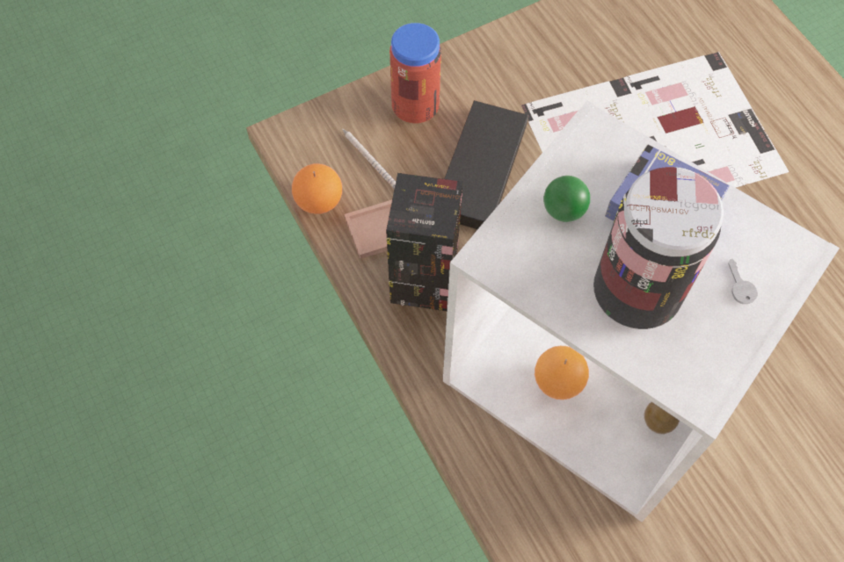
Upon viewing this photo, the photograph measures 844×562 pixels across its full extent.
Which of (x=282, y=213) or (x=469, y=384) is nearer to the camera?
(x=469, y=384)

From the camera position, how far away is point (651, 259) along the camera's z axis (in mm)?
762

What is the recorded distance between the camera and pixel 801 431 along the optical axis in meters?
1.152

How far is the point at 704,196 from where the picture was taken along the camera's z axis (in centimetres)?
76.4

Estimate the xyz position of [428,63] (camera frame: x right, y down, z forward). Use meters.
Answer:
(0.008, -0.271, 1.238)

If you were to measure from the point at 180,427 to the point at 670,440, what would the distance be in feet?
4.174

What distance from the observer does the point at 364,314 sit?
1216mm

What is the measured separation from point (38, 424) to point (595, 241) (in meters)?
1.589

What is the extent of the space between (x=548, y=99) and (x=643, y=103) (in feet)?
0.429

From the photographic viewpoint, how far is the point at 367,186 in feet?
4.257

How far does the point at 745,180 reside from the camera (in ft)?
4.277

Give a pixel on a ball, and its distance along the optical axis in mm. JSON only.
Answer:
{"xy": [659, 420], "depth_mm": 1110}

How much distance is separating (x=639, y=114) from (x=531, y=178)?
18.33 inches

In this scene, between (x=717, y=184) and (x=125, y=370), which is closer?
(x=717, y=184)

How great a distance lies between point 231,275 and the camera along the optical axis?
7.485ft

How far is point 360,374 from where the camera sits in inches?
85.60

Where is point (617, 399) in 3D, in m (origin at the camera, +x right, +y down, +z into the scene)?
(0.228, 0.138, 1.158)

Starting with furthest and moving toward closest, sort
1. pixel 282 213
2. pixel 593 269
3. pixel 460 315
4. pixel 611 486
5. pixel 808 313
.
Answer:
pixel 282 213, pixel 808 313, pixel 611 486, pixel 460 315, pixel 593 269

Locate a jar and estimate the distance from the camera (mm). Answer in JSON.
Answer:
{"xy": [658, 247], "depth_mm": 749}
